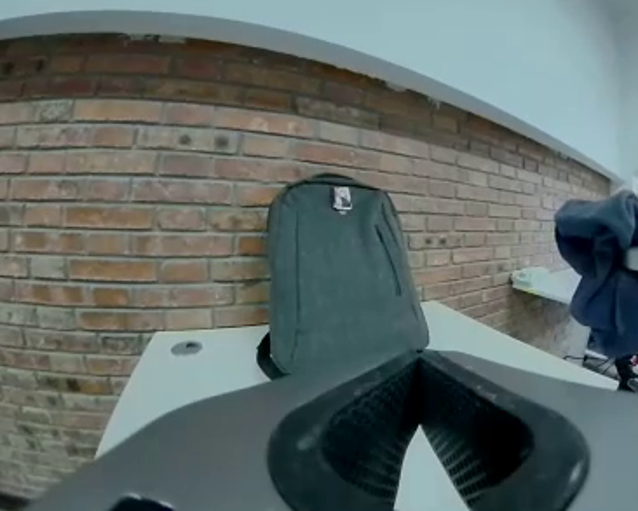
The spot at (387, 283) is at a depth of 47 cm.
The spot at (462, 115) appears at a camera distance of 73 cm.
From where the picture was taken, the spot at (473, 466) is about 7 cm away.
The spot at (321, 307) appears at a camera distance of 44 cm.
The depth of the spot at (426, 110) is 70 cm.
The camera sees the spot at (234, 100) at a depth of 58 cm.
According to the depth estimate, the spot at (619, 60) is 82 cm from the camera.
